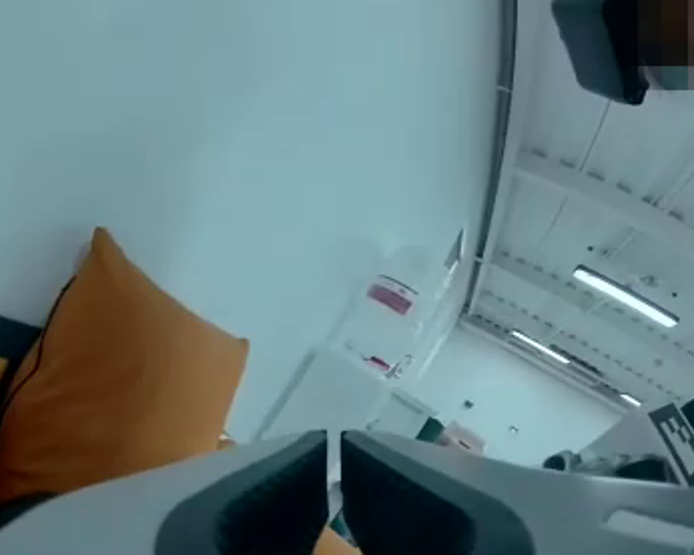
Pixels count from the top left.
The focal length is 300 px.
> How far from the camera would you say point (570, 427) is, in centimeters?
536.0 centimeters
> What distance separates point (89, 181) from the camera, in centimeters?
34.6 centimeters
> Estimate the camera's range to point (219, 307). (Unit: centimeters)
67.7 centimeters
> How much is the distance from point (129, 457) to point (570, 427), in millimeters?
7819 millimeters
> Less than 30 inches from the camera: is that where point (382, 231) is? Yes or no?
no
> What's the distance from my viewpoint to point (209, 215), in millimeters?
556 millimeters
